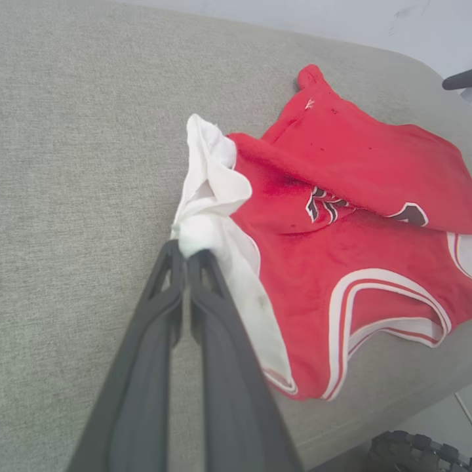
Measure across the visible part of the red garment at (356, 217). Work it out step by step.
Actual span: about 26.5 cm
Edges: (295, 96), (420, 341)
Apparent span = sqrt((420 - 295)^2 + (341 - 96)^2) = 275 px
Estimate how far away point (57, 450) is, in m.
0.17
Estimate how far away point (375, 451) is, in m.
0.50
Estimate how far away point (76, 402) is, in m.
0.18
